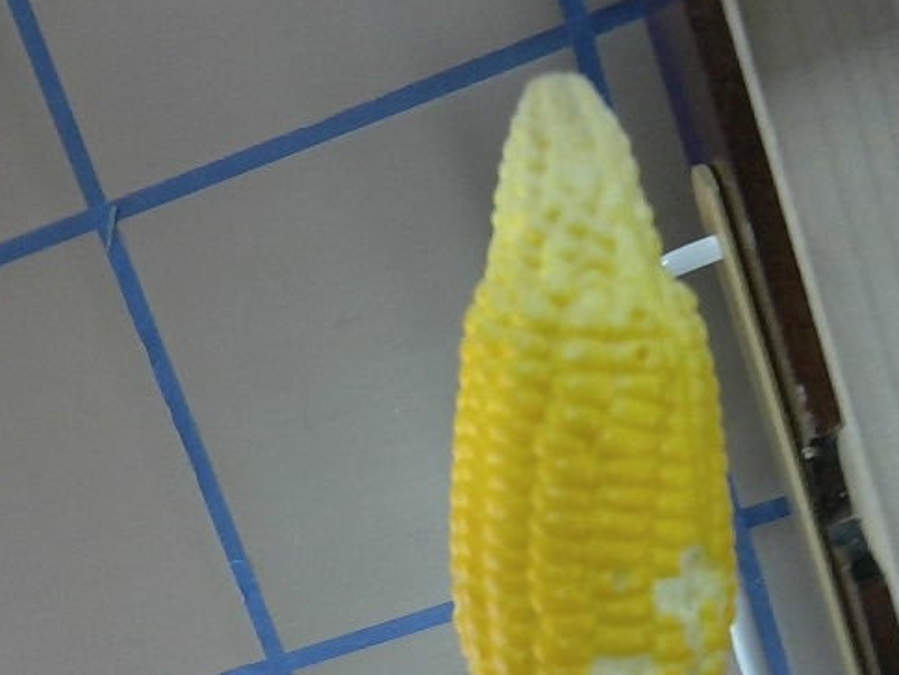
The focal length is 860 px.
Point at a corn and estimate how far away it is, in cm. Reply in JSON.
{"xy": [594, 557], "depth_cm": 11.5}
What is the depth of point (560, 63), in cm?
38.7
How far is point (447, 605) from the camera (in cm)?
43.3
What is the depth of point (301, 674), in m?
0.444
